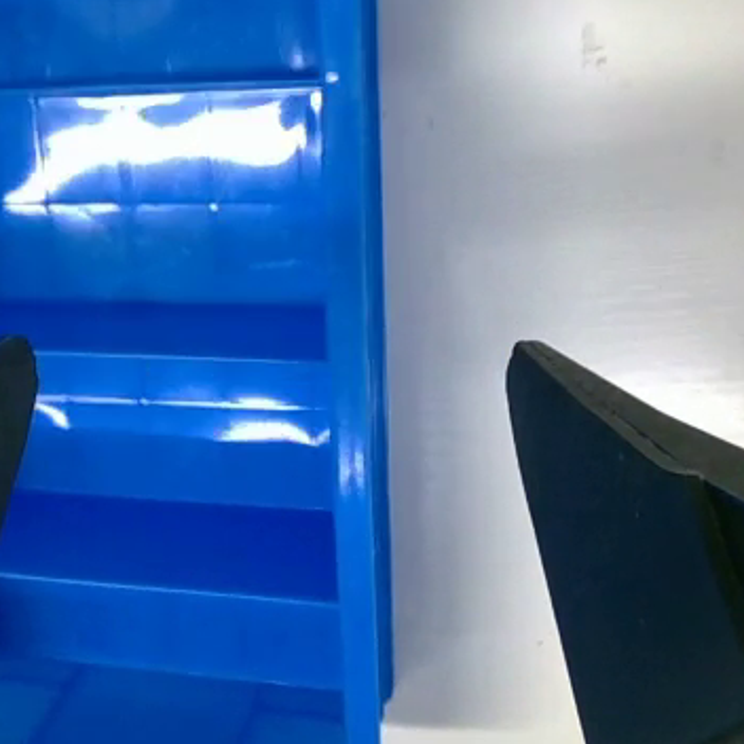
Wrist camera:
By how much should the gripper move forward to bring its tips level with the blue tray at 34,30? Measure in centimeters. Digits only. 18
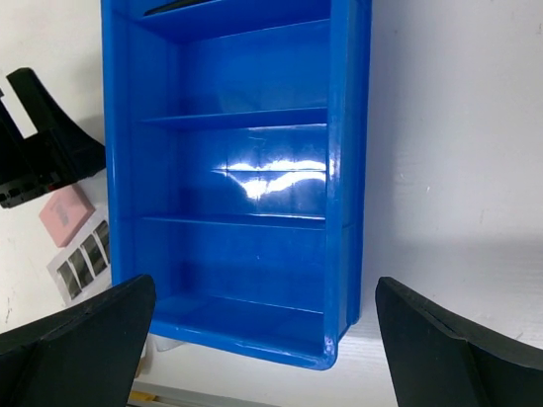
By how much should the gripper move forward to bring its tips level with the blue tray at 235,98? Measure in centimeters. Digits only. 23
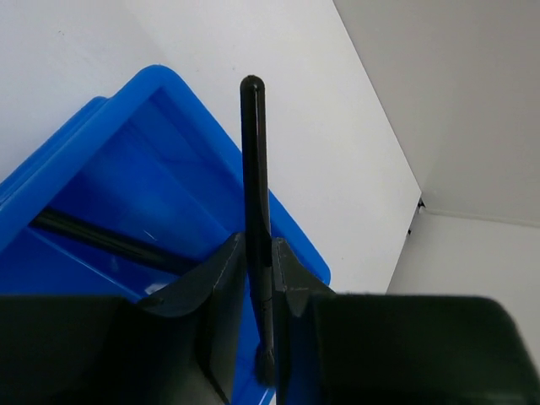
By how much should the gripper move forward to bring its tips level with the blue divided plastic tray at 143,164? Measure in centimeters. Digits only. 8
